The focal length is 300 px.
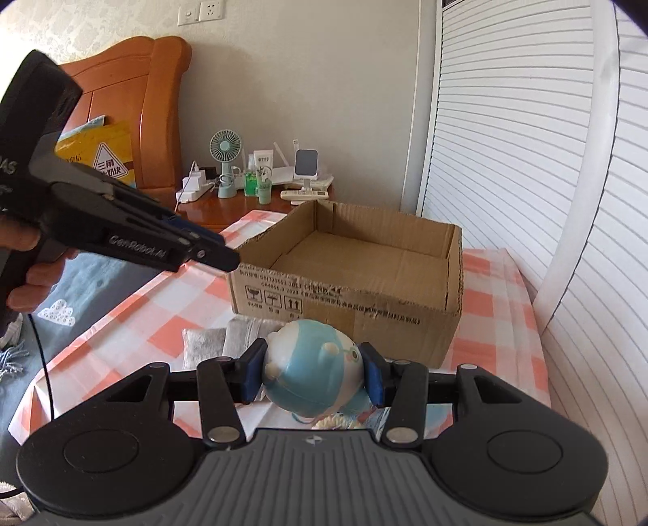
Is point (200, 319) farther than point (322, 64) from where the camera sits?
No

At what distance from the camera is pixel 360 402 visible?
0.394ft

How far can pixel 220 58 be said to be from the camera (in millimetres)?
806

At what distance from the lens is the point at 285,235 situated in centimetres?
45.0

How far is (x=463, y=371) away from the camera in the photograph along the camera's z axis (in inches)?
3.35

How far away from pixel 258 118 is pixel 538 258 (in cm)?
94.1

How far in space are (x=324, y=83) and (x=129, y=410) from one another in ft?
3.524

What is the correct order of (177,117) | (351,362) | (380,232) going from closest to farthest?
1. (351,362)
2. (380,232)
3. (177,117)

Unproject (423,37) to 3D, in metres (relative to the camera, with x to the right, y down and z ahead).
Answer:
(0.369, -0.818, 0.746)

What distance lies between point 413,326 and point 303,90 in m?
0.931

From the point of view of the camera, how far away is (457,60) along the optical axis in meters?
0.644

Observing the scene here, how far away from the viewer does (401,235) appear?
48.7cm

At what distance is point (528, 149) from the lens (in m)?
0.431

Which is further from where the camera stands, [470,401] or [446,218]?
[446,218]

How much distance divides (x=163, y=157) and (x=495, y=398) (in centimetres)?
98.6

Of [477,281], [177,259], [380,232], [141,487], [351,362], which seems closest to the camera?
[141,487]

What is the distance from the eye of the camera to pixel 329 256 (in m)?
0.467

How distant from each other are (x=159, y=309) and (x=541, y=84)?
73.1 cm

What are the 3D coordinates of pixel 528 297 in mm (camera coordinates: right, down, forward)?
(348, 34, 407)

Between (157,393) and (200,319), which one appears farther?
(200,319)

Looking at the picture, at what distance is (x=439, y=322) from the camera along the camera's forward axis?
0.839 feet

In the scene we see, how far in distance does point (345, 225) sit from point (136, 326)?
368 millimetres

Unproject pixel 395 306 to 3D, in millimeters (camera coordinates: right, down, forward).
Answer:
(72, 27, 265)
